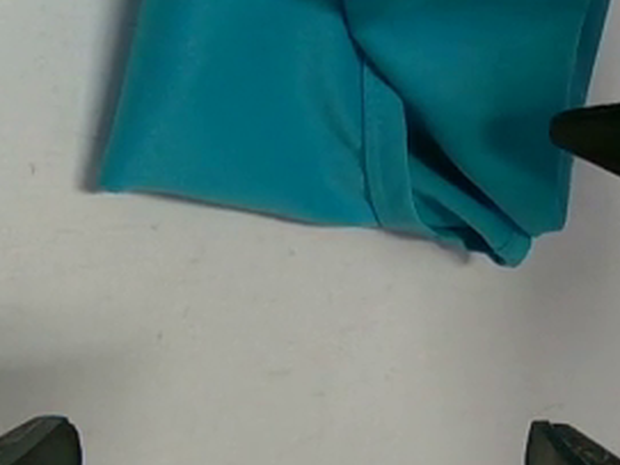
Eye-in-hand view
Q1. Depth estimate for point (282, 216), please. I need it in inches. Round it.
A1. Roughly 12 in.

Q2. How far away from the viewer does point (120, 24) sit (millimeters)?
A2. Roughly 250 mm.

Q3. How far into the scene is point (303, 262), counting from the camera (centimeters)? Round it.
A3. Roughly 32 cm.

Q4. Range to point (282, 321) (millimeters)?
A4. Roughly 314 mm.

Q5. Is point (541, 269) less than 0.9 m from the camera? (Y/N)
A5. Y.

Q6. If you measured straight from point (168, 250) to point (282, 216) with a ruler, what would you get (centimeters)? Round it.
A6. Roughly 5 cm.

